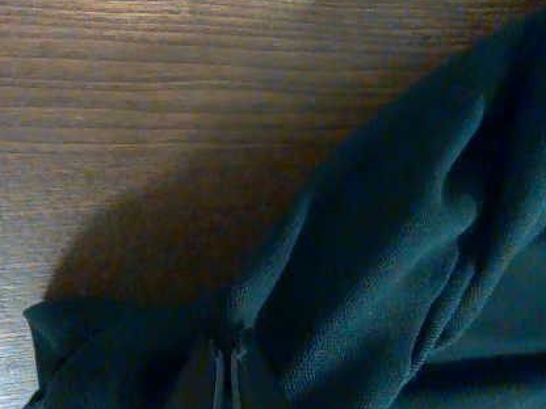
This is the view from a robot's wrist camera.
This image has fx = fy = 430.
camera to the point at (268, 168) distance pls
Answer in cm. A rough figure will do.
18 cm.
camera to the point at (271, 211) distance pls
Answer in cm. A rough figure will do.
19 cm.
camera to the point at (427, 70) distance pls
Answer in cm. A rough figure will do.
20 cm.
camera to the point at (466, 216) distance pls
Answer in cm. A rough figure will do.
18 cm.
